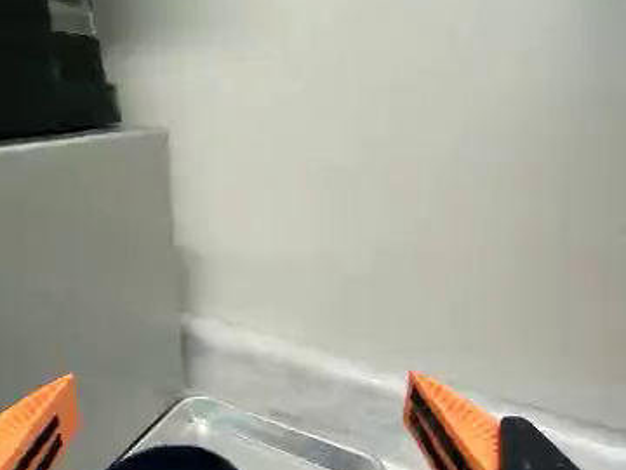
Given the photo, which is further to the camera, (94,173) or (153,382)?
(153,382)

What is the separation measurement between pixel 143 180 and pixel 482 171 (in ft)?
0.893

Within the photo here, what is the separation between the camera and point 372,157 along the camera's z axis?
386mm

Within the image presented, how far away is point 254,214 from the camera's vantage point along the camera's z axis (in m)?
0.435

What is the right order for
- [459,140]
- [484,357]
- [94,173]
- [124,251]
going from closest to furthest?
[94,173] < [124,251] < [459,140] < [484,357]

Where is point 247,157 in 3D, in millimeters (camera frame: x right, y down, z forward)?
(-66, -76, 422)

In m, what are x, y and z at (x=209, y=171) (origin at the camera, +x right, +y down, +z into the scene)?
(-0.110, -0.067, 0.440)

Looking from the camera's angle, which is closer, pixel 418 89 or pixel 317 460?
pixel 418 89

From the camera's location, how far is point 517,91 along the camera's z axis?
13.55 inches

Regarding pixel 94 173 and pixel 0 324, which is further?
pixel 94 173

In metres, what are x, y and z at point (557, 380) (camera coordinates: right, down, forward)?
(0.207, 0.127, 0.386)

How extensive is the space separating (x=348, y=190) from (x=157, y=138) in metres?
0.175

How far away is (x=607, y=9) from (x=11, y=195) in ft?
1.293

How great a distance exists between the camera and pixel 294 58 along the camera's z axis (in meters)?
0.386

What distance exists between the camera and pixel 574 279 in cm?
36.2

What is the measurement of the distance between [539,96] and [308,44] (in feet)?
0.589

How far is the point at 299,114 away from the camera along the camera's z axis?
1.298 ft

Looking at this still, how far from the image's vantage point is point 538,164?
1.153ft

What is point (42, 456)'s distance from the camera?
5.01 inches

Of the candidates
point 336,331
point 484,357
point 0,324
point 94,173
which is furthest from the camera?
point 336,331

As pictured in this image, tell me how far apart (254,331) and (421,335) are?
0.590ft

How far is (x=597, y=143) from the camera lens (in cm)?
33.8

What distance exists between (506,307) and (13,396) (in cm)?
39.1
